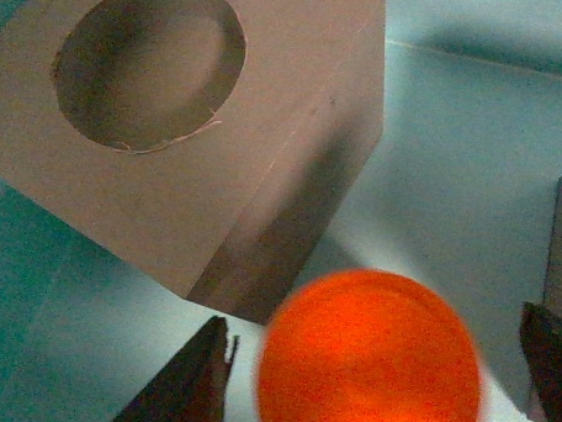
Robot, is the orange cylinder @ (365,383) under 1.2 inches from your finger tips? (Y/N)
Y

